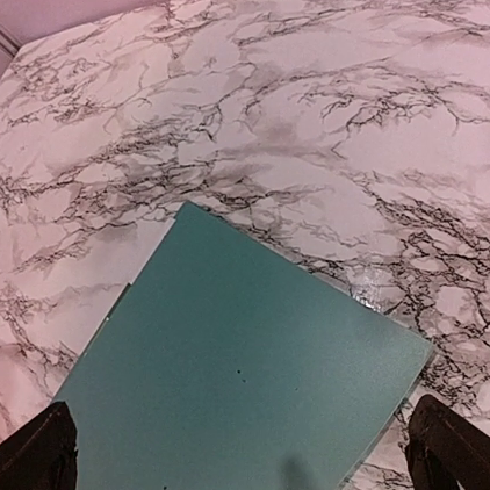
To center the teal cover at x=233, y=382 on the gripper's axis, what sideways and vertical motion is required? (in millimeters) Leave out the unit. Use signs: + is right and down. (-3, 131)
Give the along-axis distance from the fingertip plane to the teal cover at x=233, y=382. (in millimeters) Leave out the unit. 136
